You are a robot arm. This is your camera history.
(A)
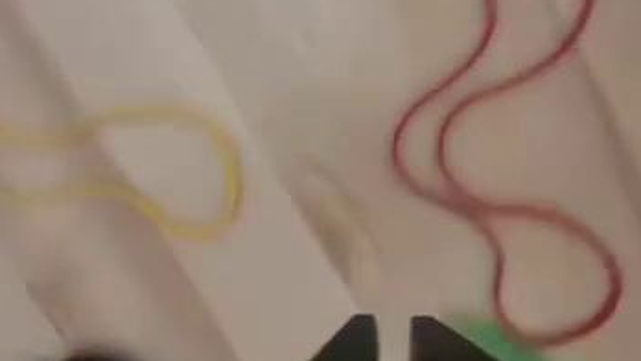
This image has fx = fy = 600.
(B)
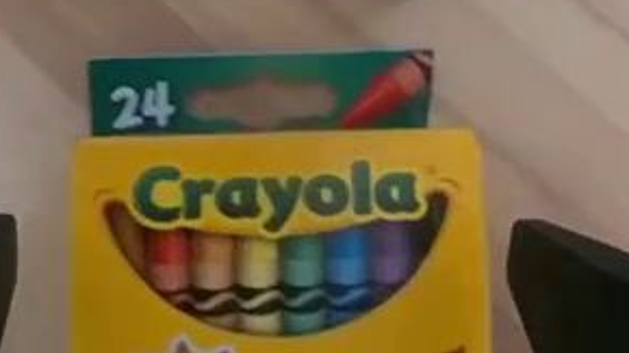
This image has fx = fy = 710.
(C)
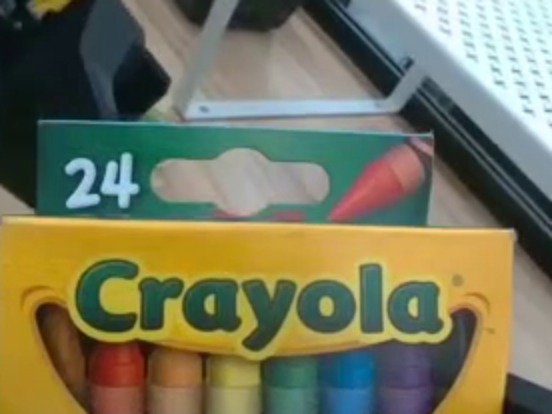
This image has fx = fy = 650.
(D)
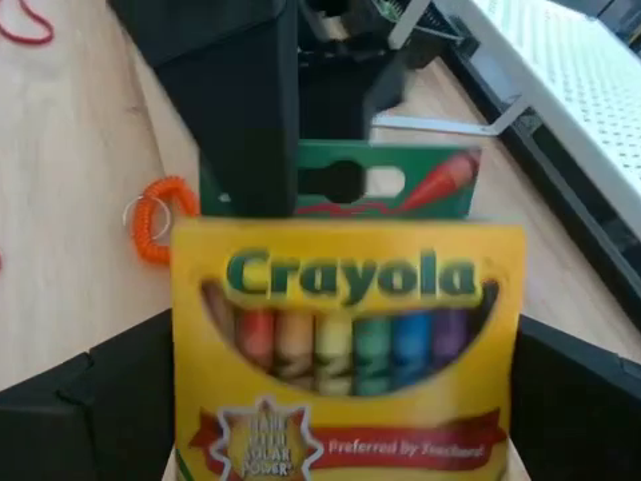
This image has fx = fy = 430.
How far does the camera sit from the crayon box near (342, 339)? 8.2 centimeters
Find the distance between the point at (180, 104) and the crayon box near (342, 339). 5.6 centimeters
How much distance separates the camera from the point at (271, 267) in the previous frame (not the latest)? 8.4 centimeters
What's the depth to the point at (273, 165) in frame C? 10.9 centimeters
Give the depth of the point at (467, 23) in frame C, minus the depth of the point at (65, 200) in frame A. 10.6 centimeters
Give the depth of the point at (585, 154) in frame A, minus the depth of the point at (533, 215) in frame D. -26.5 centimeters
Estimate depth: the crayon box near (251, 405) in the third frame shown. 8.1 centimeters
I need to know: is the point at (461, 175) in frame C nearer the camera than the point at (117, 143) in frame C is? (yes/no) no
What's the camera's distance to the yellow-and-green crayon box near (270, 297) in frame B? 11.7 centimeters
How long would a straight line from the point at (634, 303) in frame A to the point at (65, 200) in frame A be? 18.0 centimeters
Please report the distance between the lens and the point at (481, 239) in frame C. 8.9 centimeters
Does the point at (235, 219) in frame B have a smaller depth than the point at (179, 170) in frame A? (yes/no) yes
